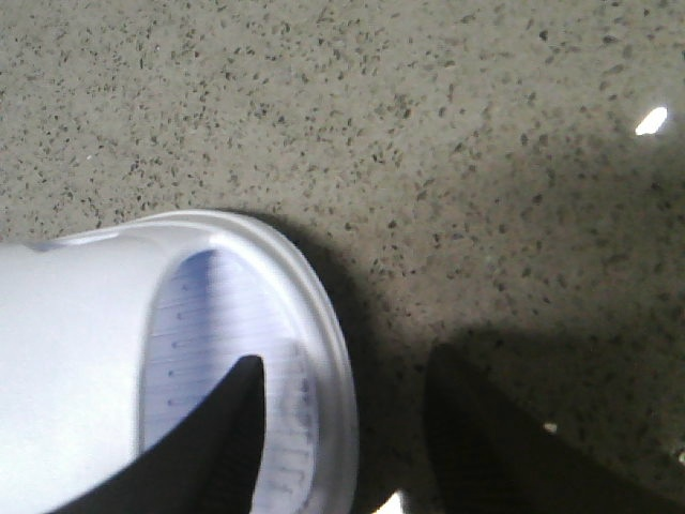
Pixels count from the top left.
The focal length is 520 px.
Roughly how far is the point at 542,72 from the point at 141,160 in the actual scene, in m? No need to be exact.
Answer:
0.14 m
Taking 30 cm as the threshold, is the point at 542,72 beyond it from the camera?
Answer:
no
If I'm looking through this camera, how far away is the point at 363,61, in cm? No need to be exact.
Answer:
17 cm
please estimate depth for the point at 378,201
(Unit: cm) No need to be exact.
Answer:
16 cm
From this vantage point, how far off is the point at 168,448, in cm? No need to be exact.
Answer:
8 cm
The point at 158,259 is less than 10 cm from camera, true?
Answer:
no
